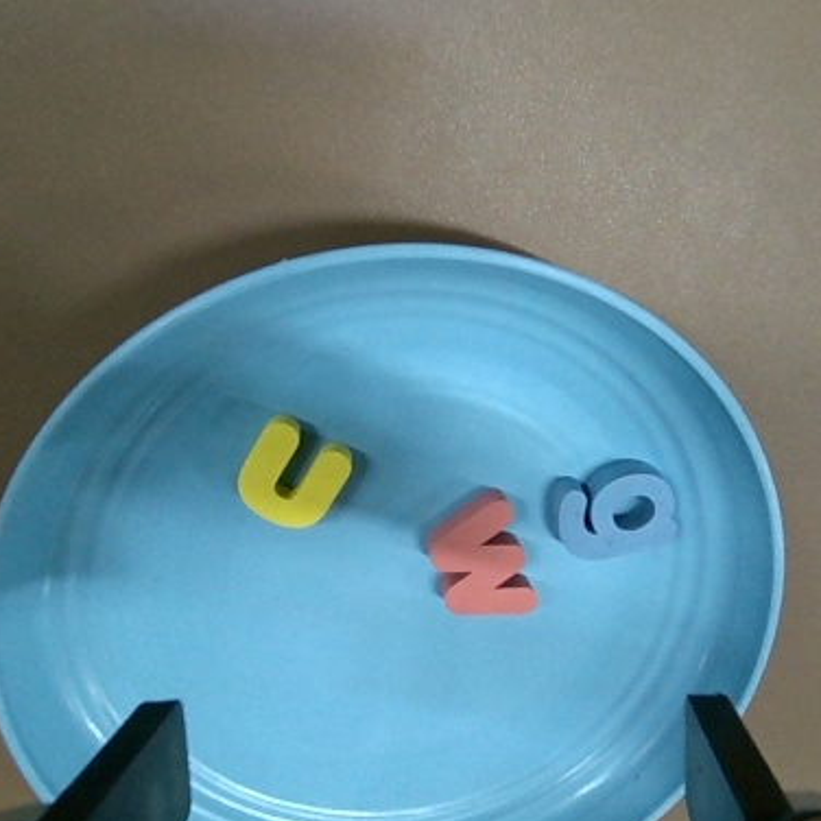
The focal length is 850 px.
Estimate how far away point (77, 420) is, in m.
0.18
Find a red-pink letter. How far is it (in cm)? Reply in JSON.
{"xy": [488, 557], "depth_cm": 22.5}
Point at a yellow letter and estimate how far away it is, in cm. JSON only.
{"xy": [295, 509], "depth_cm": 20.5}
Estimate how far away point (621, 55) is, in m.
0.20
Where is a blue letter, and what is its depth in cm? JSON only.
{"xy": [616, 512], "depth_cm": 22.8}
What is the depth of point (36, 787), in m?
0.20
